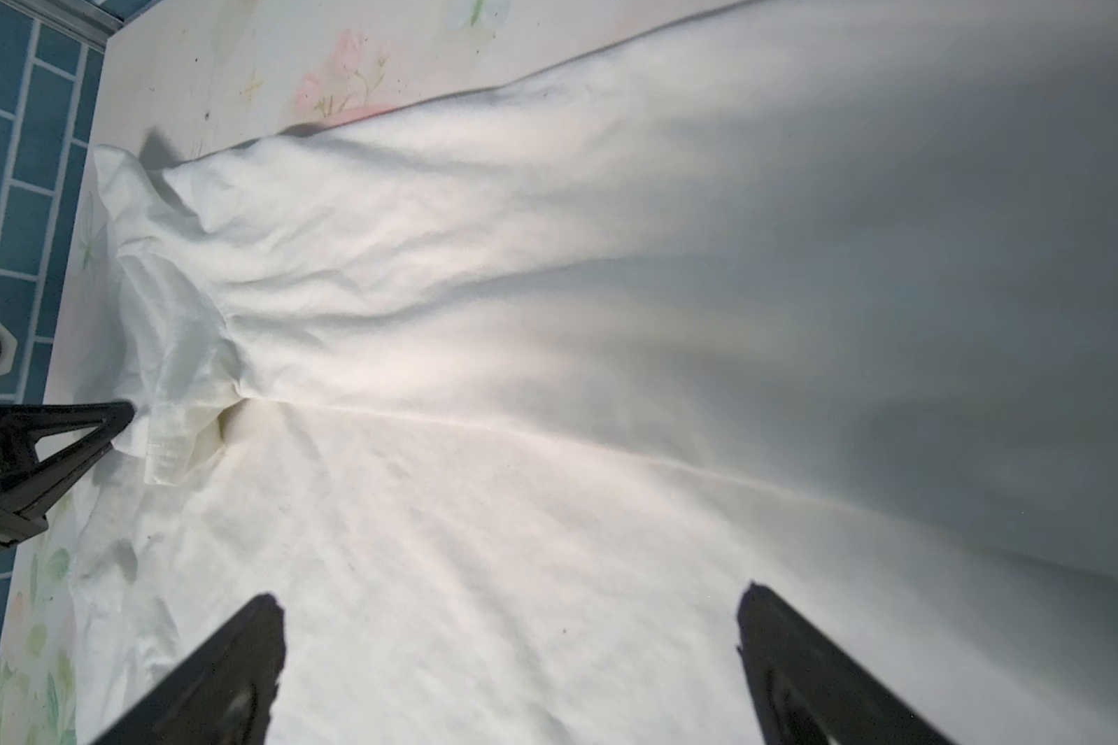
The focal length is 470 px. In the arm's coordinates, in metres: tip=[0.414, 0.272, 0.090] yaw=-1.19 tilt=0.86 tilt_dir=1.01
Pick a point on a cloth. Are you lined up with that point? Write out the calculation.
Cloth: at (718, 309)
Spot straight below the gripper: (622, 548)
Error right in the image: about 0.035 m
Error up in the image: about 0.069 m
Image right, in the arm's axes = (cos(yaw), sin(yaw)) = (cos(-1.19), sin(-1.19)) = (0.372, -0.928)
Image up, in the arm's axes = (-sin(yaw), cos(yaw)) = (0.928, 0.372)
Move = error right * image right + error up * image up = 0.035 * (0.372, -0.928) + 0.069 * (0.928, 0.372) = (0.077, -0.007) m
Goal = tip + move = (0.414, 0.272) + (0.077, -0.007) = (0.491, 0.265) m
Distance to move = sqrt(0.077^2 + (-0.007)^2) = 0.077 m
Lined up (within 0.02 m)? 0.077 >= 0.02, so no
